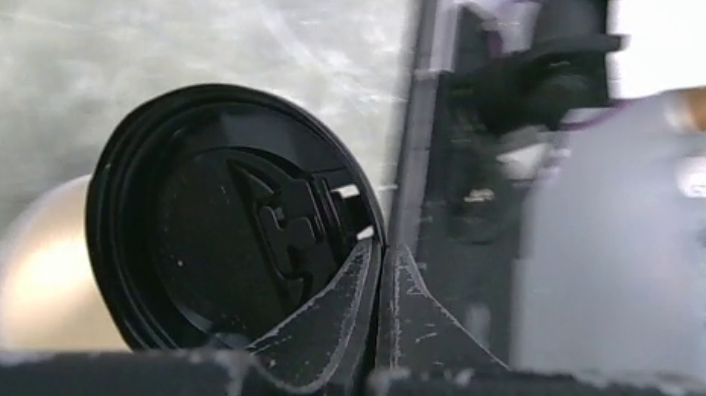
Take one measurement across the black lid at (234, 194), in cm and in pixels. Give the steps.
Real size ≈ 7.9 cm
Edges: (105, 298), (322, 124)
Size in the image = √((322 − 105)² + (298 − 124)²) = 278 px
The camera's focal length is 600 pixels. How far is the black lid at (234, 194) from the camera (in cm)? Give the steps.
Depth = focal length × real size ÷ size in the image = 600 × 7.9 ÷ 278 = 17.1 cm
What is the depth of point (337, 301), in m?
0.101
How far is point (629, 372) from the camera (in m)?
0.600
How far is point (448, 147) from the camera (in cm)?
48.8
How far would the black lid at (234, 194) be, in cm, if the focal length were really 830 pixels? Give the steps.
Depth = focal length × real size ÷ size in the image = 830 × 7.9 ÷ 278 = 23.6 cm
